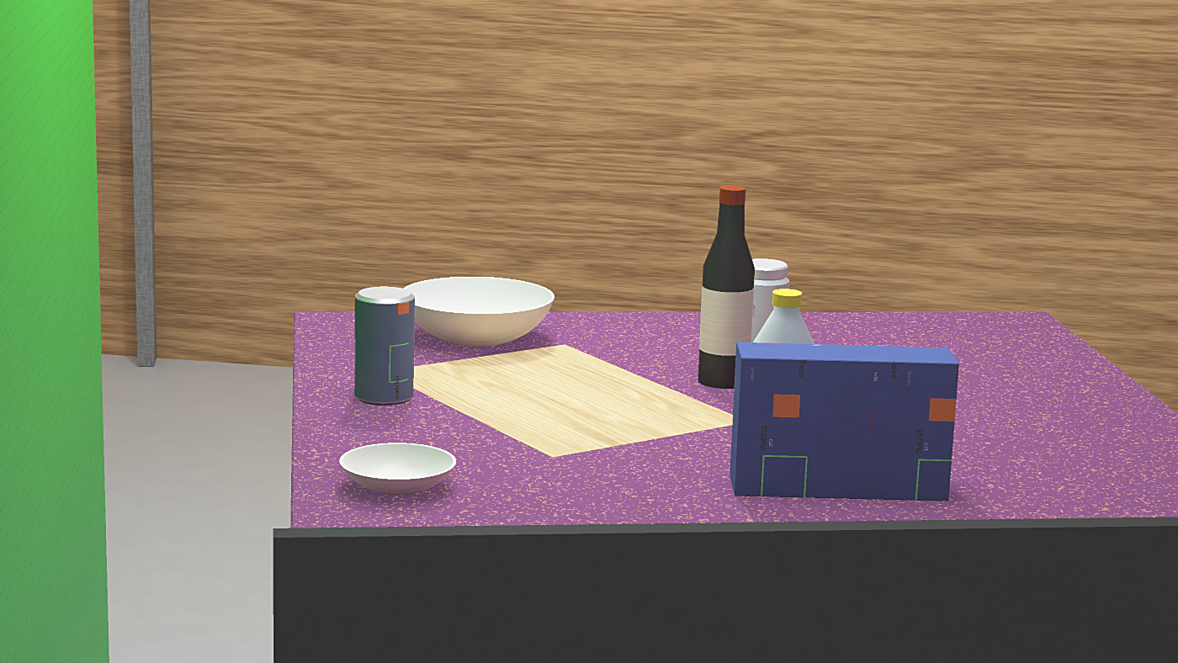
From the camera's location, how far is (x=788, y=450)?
2.180m

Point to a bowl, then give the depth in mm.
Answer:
(479, 301), 2815 mm

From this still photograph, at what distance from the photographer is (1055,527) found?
1.694 m

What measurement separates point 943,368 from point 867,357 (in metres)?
0.075

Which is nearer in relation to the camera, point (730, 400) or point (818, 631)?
point (818, 631)

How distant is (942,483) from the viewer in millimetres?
2191

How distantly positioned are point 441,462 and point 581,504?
155mm

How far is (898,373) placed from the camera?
216.2 cm

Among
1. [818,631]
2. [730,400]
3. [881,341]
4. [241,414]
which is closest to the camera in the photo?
[818,631]

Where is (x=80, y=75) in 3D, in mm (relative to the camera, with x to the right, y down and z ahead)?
(-592, -298, 2573)

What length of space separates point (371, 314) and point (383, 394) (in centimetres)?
9.1

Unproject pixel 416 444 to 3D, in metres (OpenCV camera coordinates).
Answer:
(-0.174, 0.114, 2.232)

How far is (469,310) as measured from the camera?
9.212 ft

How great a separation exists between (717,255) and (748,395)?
0.397 metres

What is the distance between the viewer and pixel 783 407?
2.169 meters

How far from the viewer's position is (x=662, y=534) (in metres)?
1.655

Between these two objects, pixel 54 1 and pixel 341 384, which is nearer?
pixel 54 1

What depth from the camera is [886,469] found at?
218.7 cm
